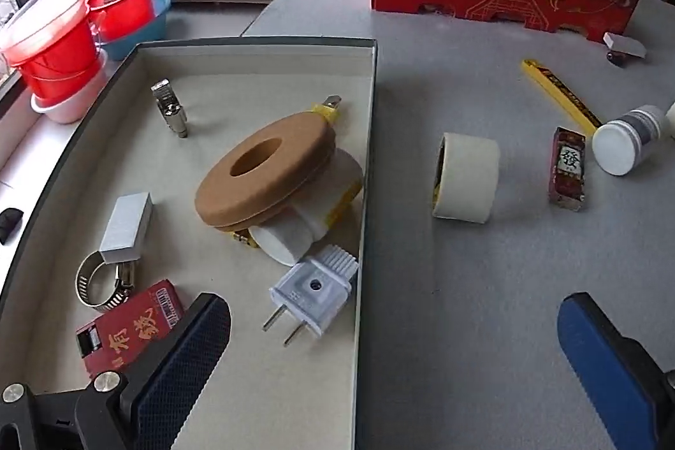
**Question:** Does the tape roll span less than 80mm in width?
**Answer:** yes

**Question:** The silver block at pixel (127, 220) doesn't move. Which way, right or left, does the white plug need to travel in the image to reach it?
**Answer:** left

**Question:** Answer farther or closer: relative to the camera, which way must the small white block at pixel (626, 45) move to reach the silver block at pixel (127, 220)?
**Answer:** closer

**Question:** Going by the photo, to move the white plug to where the small white block at pixel (626, 45) is, would you go right or left?
**Answer:** right

**Question:** To get the white plug to the red pack, which way does it have to go in the frame: down or up?
**Answer:** up

**Question:** If the silver block at pixel (127, 220) stays put, which way does the shallow dark-rimmed tray at pixel (368, 159) go to reach it, right or left?
**Answer:** left

**Question:** Someone wants to drag the white plug to the tape roll. Do they drag it right or left in the picture?
**Answer:** right

